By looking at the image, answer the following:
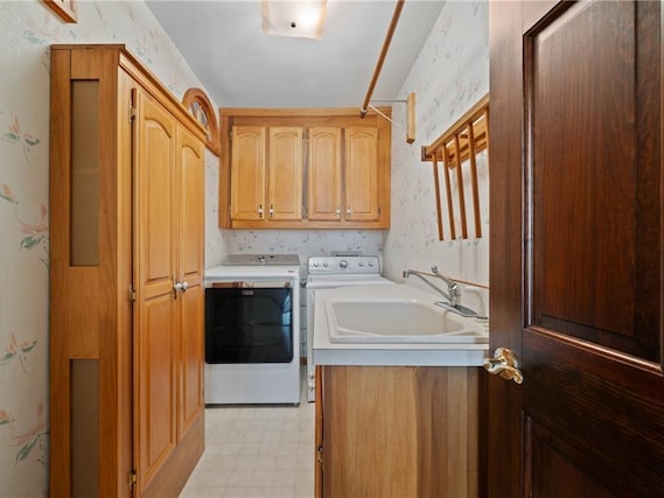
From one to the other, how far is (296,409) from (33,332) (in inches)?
69.8

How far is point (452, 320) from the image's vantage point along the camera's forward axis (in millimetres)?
1265

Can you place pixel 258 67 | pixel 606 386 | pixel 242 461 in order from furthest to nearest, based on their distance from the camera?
1. pixel 258 67
2. pixel 242 461
3. pixel 606 386

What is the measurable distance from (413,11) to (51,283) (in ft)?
6.75

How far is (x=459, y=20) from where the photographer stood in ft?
5.14

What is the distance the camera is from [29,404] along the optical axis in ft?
3.29

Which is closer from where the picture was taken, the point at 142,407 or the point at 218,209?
the point at 142,407

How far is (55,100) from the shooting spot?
1056 millimetres

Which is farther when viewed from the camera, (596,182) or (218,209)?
(218,209)

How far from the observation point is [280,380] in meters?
2.43

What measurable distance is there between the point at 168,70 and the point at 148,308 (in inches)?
61.3

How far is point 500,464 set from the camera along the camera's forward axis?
0.76 m

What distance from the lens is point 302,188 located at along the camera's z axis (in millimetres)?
3034

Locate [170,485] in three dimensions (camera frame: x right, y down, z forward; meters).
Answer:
(-0.71, 1.04, 1.45)

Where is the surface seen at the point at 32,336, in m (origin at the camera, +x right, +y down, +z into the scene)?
(-0.94, 0.27, 1.01)

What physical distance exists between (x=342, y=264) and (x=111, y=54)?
2.29 metres

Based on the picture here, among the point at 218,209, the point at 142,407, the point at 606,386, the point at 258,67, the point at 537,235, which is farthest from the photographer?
the point at 218,209

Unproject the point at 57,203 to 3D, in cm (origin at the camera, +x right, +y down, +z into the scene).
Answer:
(-90, -15, 106)

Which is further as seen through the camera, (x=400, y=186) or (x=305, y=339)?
(x=305, y=339)

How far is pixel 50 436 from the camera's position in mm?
1061

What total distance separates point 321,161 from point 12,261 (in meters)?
2.40

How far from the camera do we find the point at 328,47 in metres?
2.09

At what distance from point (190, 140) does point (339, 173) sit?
5.23 ft
